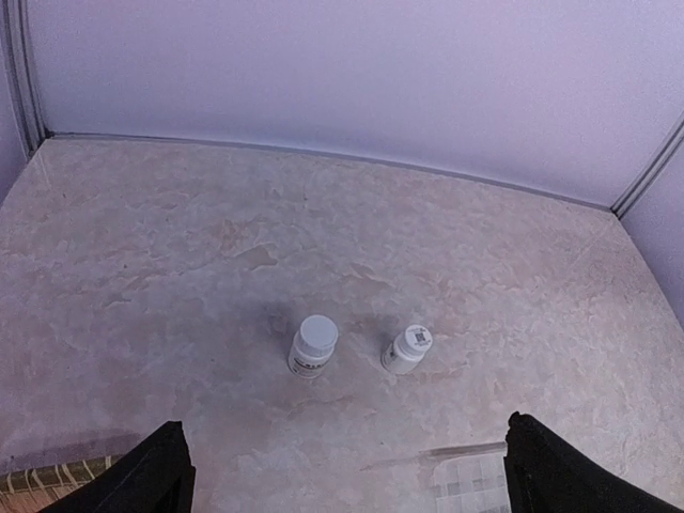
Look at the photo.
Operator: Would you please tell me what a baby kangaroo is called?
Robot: A joey.
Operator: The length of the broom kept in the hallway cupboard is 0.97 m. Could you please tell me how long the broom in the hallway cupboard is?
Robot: The broom is 0.97 m long.
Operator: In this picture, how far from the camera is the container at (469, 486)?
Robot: 27.7 cm
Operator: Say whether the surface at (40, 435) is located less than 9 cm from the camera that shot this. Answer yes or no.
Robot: no
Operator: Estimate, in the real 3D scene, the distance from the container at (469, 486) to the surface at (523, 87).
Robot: 54.7 cm
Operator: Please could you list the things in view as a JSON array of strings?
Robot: ["white bottle", "white bottle", "brown striped basket-like item", "pale translucent item with a grid pattern", "dark gripper fingers", "mottled surface", "pale panels"]
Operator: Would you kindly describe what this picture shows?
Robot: Two small white bottles stand on a mottled, stone-like surface in front of a pale panel, with dark gripper fingers and parts of two other items along the bottom edge.
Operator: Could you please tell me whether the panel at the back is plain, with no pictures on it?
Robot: Yes, it is plain.
